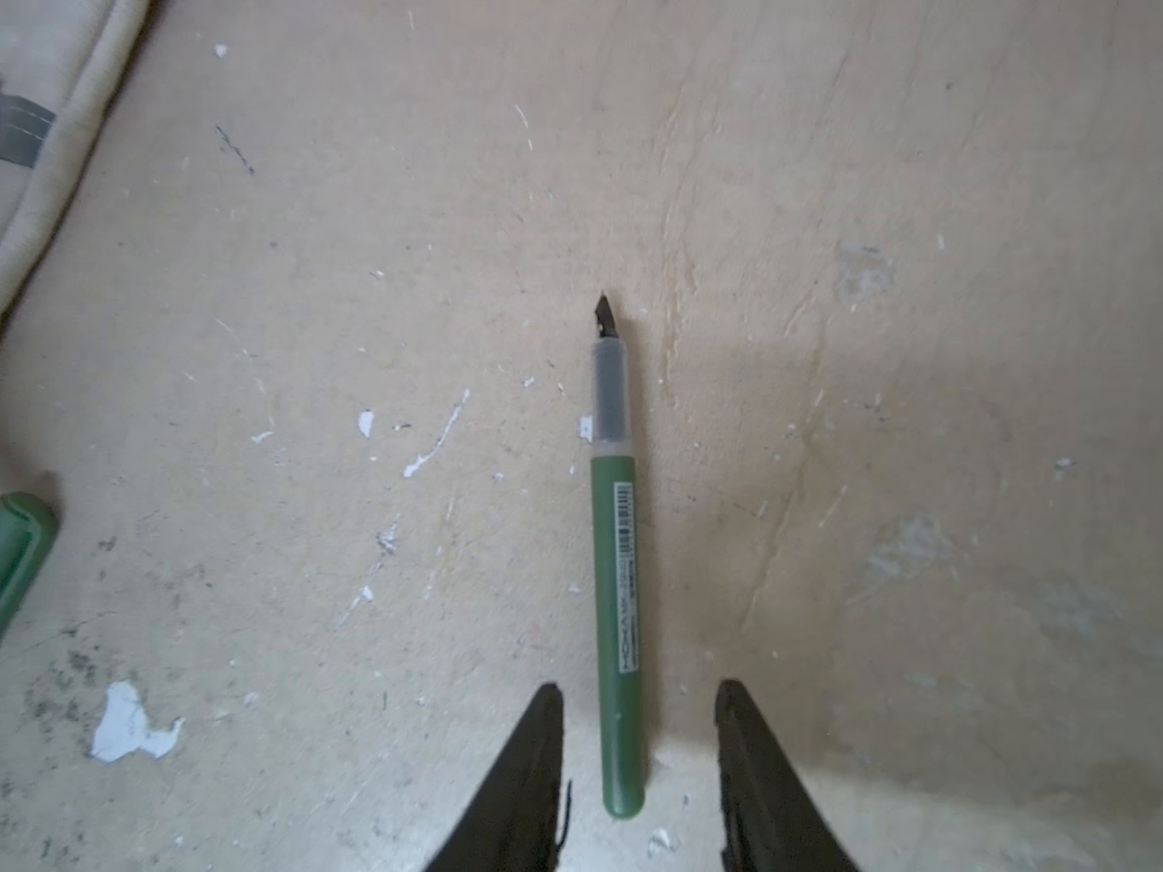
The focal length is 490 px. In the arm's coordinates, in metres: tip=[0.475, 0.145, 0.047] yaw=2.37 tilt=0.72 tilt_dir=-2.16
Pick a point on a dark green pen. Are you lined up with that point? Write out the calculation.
Dark green pen: at (617, 604)
Where the gripper would land if lowered straight down: (655, 678)
Gap right in the image ≈ -0.008 m
Gap up in the image ≈ 0.018 m
Image right, in the arm's axes = (cos(yaw), sin(yaw)) = (cos(2.37), sin(2.37)) = (-0.717, 0.697)
Image up, in the arm's axes = (-sin(yaw), cos(yaw)) = (-0.697, -0.717)
Move = gap right × image right + gap up × image up = -0.008 × (-0.717, 0.697) + 0.018 × (-0.697, -0.717) = (-0.007, -0.018) m
Goal = tip + move = (0.475, 0.145) + (-0.007, -0.018) = (0.468, 0.127) m
Length of the move = √((-0.007)² + (-0.018)²) = 0.019 m
Lined up (within 0.02 m)? 0.019 < 0.02, so yes
